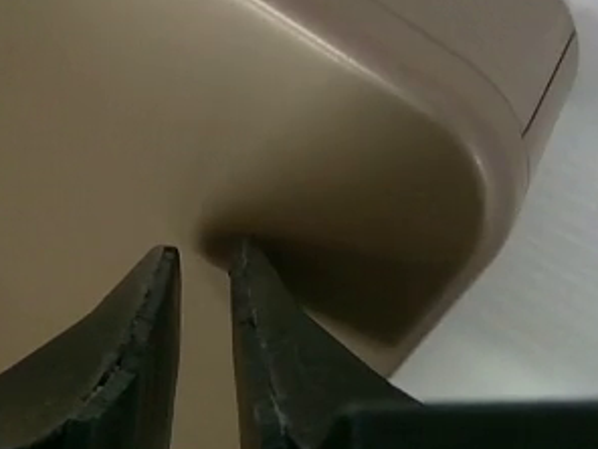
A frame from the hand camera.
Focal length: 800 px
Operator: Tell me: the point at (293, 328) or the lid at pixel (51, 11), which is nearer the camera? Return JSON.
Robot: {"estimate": "point at (293, 328)"}
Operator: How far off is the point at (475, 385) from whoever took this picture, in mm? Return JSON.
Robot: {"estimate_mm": 226}
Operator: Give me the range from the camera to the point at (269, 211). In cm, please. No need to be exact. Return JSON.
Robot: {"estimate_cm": 14}
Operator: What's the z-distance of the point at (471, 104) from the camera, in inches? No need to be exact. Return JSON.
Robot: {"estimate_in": 5}
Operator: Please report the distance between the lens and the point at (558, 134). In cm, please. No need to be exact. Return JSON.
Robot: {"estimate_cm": 18}
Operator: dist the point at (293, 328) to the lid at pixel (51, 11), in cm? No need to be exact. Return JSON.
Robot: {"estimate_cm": 8}
